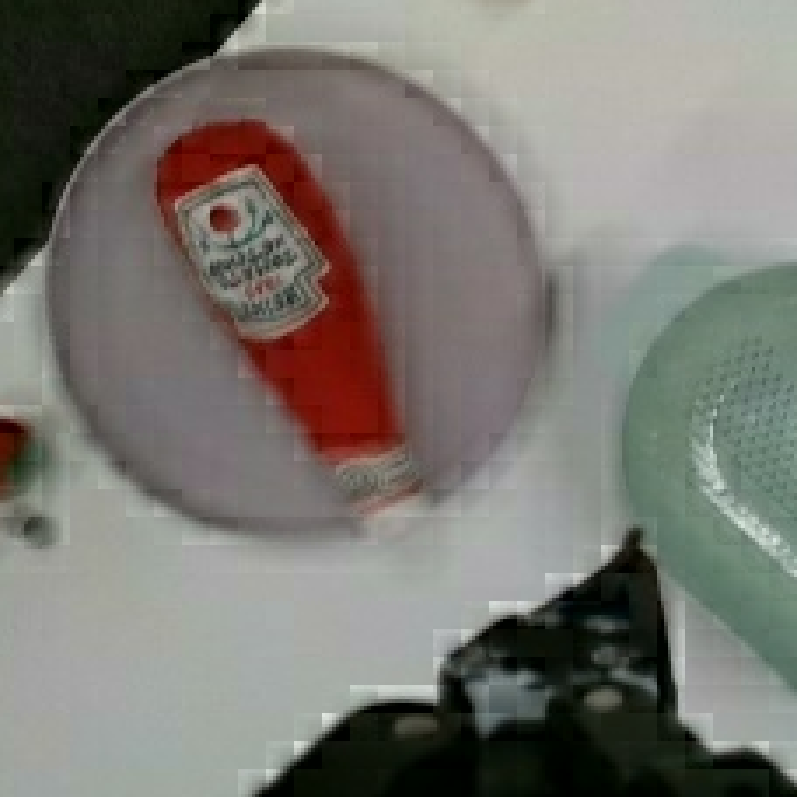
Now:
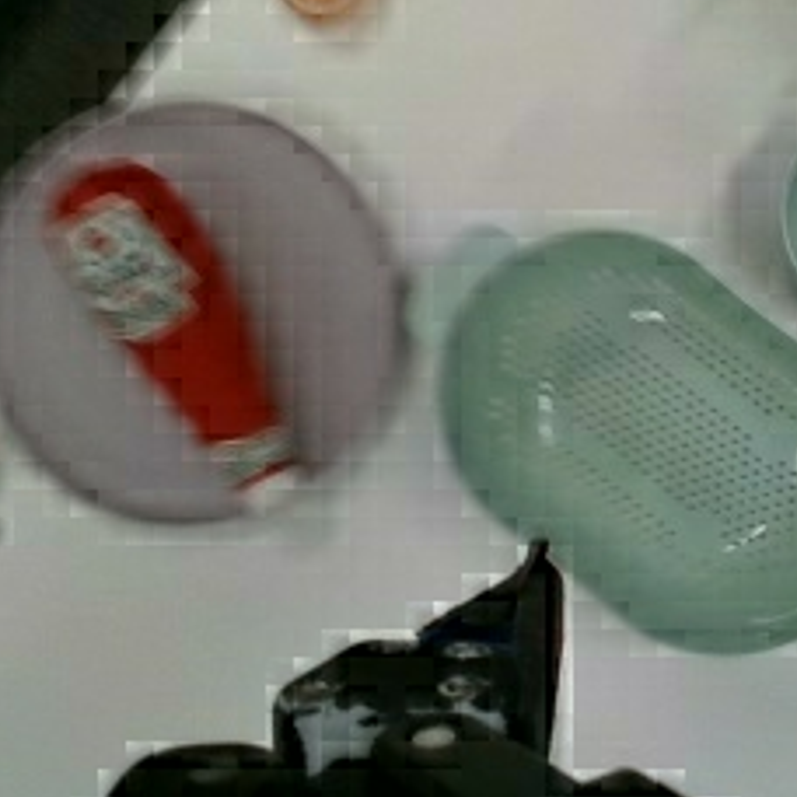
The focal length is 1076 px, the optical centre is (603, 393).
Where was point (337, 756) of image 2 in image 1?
on the gripper
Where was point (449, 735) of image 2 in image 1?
on the gripper
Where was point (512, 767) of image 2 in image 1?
on the gripper
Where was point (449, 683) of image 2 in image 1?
on the gripper
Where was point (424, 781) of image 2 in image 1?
on the gripper
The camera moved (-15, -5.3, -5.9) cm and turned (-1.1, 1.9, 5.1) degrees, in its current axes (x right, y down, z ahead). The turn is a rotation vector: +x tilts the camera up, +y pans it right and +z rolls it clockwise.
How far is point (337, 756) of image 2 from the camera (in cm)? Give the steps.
In image 1: it moves with the camera, so can't triangulate
Estimated depth ≈ 10.4 cm
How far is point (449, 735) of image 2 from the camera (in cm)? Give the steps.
In image 1: it moves with the camera, so can't triangulate
Estimated depth ≈ 10.1 cm
